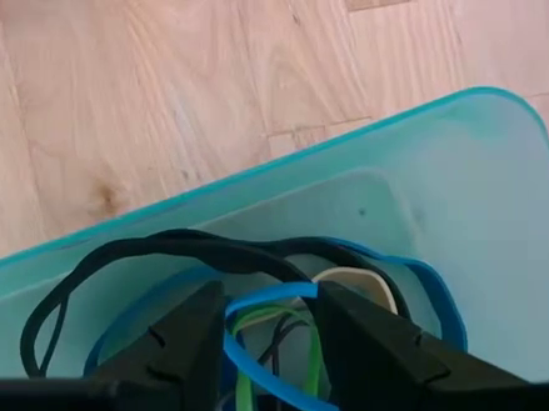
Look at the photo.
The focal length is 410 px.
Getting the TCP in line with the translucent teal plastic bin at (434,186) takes 8 centimeters right and 1 centimeter up.
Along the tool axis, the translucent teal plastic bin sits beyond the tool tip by 8 centimeters.
